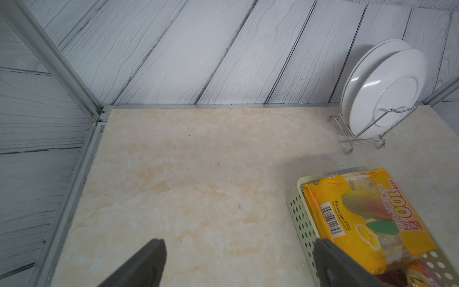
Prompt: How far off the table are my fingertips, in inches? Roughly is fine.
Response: 10 inches

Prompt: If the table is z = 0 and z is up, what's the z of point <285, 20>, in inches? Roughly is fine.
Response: 8 inches

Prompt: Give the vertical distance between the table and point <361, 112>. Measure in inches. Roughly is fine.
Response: 4 inches

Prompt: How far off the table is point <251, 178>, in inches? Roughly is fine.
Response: 0 inches

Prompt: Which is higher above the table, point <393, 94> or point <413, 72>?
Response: point <413, 72>

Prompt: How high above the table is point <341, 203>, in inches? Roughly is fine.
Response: 4 inches

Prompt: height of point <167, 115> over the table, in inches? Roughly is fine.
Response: 0 inches

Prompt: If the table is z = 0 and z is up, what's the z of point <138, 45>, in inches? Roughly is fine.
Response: 6 inches

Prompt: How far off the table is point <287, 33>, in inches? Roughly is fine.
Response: 7 inches

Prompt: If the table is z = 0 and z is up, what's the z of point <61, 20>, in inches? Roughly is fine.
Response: 7 inches

